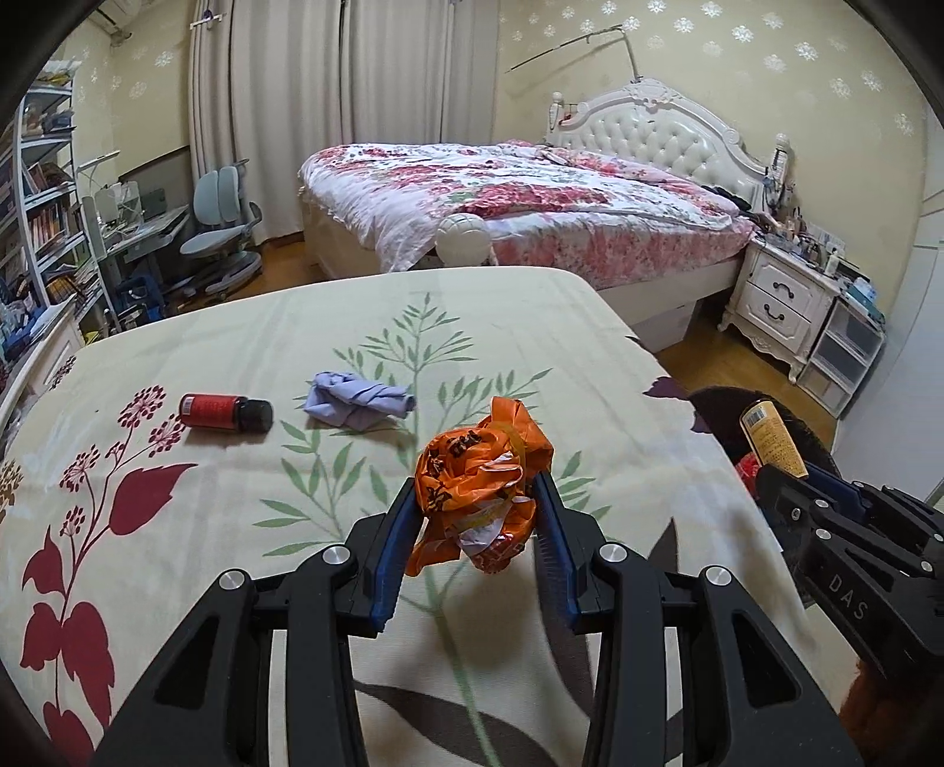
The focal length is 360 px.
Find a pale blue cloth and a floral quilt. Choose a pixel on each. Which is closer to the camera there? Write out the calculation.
Pale blue cloth: pixel (348, 400), depth ≈ 19.8 cm
Floral quilt: pixel (605, 219), depth ≈ 75.4 cm
Comparison: 19.8 < 75.4
Closer to the camera: pale blue cloth
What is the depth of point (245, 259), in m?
1.92
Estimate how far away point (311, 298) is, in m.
0.33
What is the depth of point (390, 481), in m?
0.18
